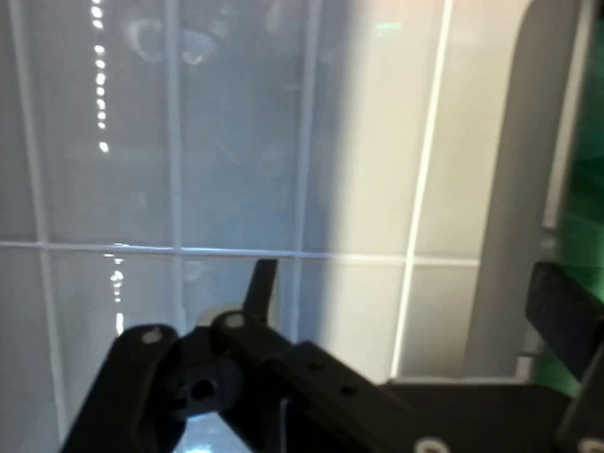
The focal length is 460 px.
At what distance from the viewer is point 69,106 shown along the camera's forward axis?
1.138 ft

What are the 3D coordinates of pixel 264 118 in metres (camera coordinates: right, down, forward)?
(-0.030, -0.086, 0.369)

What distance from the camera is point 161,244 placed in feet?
1.28

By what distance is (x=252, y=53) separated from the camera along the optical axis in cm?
35.2

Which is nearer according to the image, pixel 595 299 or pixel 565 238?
pixel 595 299

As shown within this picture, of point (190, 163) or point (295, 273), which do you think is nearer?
point (190, 163)

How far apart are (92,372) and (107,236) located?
13.1cm

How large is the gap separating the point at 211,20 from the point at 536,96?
232mm

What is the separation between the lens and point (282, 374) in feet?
0.29

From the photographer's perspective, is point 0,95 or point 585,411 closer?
point 585,411

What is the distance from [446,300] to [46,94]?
14.97 inches

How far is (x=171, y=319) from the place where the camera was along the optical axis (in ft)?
1.35

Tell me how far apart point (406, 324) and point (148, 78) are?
31.4cm

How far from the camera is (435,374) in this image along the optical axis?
467 millimetres

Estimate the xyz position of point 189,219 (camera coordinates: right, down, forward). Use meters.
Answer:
(-0.093, -0.006, 0.385)

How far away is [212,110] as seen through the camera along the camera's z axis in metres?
0.36

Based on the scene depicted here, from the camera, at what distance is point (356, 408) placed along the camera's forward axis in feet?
0.26
